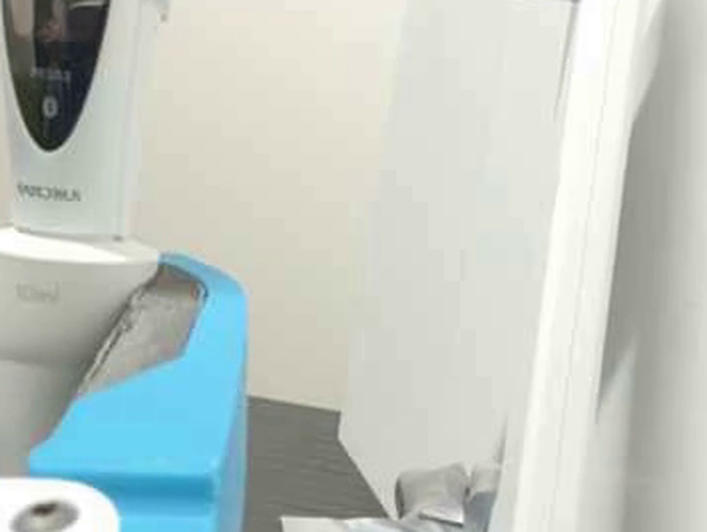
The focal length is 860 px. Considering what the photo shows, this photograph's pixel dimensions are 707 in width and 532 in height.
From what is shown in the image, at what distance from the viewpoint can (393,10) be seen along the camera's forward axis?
1017 mm

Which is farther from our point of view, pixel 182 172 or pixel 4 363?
pixel 182 172

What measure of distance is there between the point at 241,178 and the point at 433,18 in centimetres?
59.2

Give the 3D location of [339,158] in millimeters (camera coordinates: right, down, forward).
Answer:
(-17, -133, 1060)

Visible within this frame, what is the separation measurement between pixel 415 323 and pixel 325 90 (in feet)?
1.98

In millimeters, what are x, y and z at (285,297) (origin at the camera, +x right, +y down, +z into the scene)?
(-86, 40, 1105)

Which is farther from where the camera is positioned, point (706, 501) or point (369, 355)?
point (369, 355)

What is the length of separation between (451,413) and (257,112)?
69.9cm

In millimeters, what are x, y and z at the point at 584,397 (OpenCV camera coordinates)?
(71, 40, 273)

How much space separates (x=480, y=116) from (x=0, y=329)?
0.36m

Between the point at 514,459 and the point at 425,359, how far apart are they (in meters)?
0.20

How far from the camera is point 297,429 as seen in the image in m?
0.75

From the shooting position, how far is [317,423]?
0.76m

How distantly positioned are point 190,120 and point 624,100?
87.5 centimetres

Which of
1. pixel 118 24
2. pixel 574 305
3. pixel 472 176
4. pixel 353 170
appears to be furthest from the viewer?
pixel 353 170

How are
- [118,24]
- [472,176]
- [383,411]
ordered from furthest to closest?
1. [383,411]
2. [472,176]
3. [118,24]

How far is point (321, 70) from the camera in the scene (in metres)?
1.05

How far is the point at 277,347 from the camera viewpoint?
1.12 meters

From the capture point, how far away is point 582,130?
0.28m

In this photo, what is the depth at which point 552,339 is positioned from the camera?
275 mm

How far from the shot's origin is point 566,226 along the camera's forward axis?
275 millimetres

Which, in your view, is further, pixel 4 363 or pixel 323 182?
pixel 323 182

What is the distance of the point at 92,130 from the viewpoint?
4.53 inches
